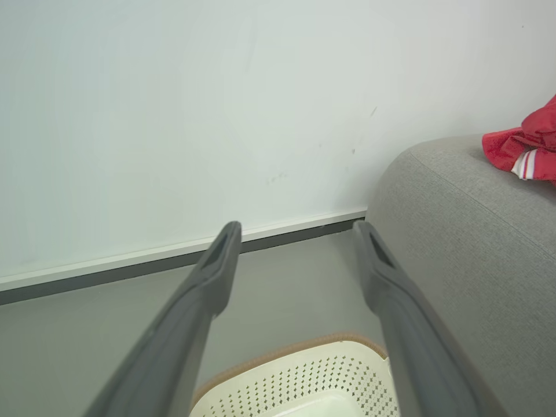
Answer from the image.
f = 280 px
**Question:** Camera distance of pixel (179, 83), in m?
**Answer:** The depth is 0.451 meters.

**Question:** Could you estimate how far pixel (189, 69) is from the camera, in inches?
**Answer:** Looks like 17.5 inches.

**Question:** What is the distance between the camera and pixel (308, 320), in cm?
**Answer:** Looks like 56.3 centimeters.

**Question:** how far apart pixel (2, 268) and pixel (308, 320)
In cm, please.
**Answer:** Straight line: 58.9 centimeters.

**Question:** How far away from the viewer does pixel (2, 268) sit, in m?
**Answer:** I'd estimate 0.516 meters.

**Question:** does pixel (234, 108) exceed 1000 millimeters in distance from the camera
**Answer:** Nope.

